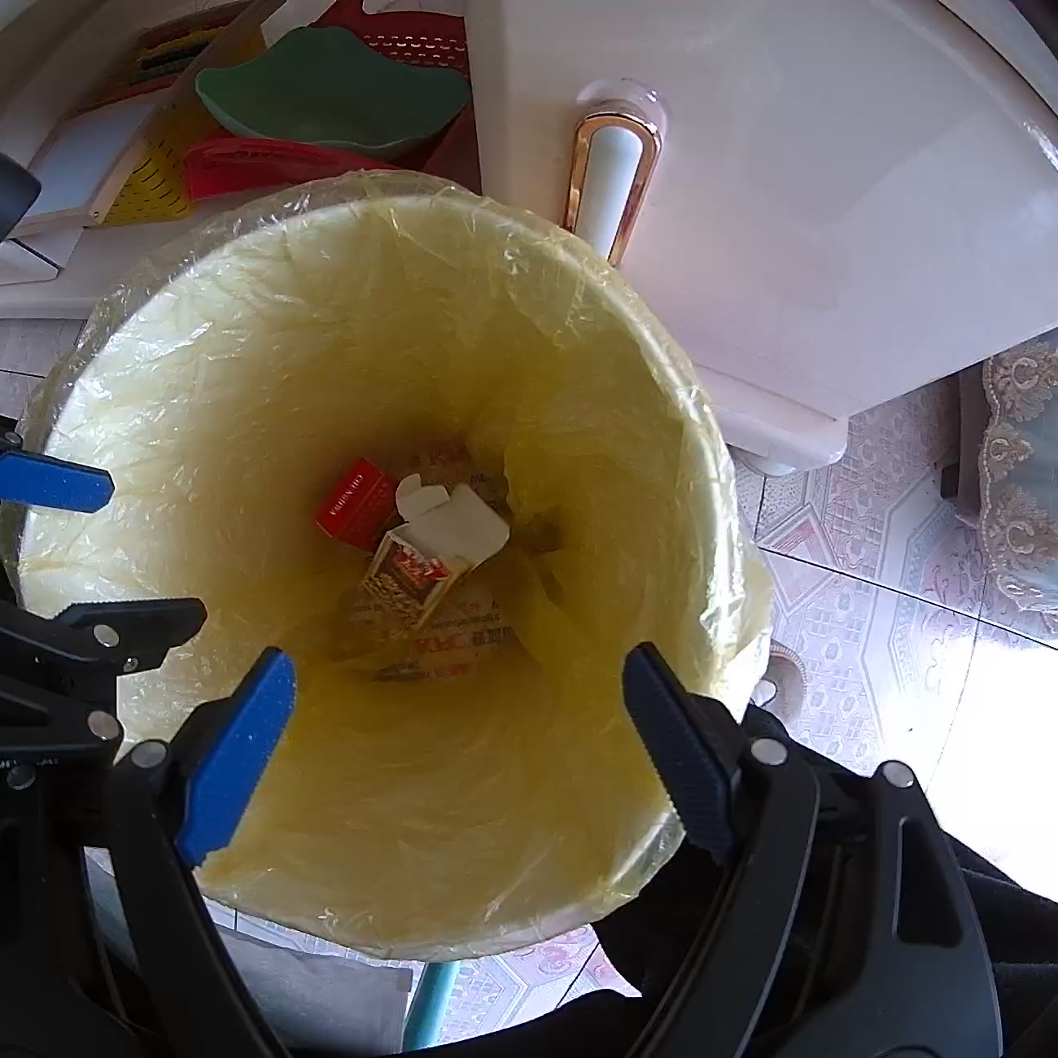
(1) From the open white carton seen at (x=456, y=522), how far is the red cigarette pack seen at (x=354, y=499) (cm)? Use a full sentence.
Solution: The actual distance between the open white carton seen at (x=456, y=522) and the red cigarette pack seen at (x=354, y=499) is close to 7.2cm.
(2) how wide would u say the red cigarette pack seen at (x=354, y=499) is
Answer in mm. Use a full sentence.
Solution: The red cigarette pack seen at (x=354, y=499) is approximately 50mm in width.
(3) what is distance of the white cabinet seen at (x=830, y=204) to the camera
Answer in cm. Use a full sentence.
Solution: Looking through the camera, the white cabinet seen at (x=830, y=204) is about 11.6cm away.
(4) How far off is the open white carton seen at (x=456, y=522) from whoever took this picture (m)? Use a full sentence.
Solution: The range from the camera to the open white carton seen at (x=456, y=522) is 0.351m.
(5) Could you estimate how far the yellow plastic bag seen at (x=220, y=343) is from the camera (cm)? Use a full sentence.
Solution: Seen from the camera, the yellow plastic bag seen at (x=220, y=343) lies at a depth of 17.2cm.
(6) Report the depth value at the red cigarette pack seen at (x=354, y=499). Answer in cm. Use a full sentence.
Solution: The z-distance from the camera to the red cigarette pack seen at (x=354, y=499) is 33.6cm.
